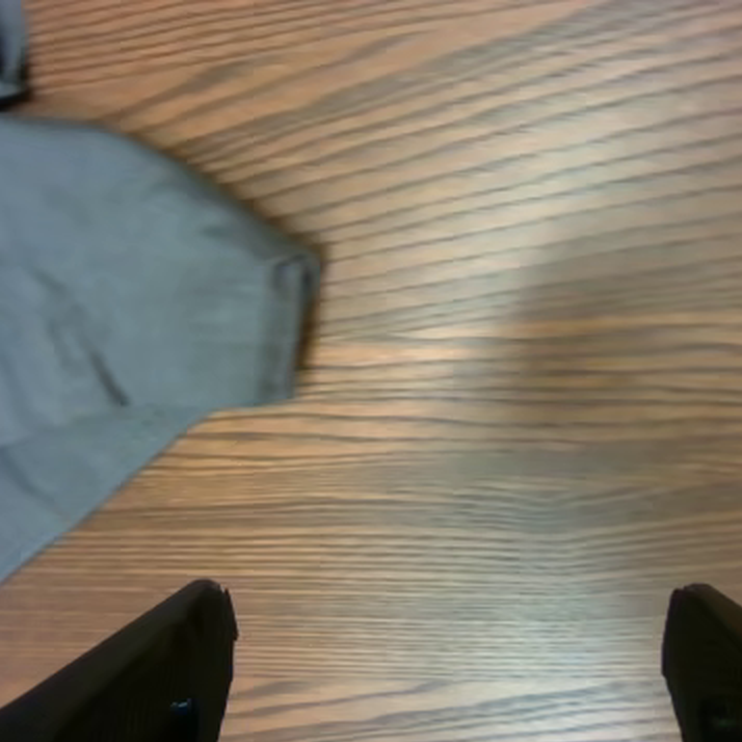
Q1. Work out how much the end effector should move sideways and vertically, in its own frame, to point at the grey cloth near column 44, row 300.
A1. Left: 7.5 in and down: 1.1 in

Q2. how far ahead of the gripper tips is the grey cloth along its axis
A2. 8.9 in

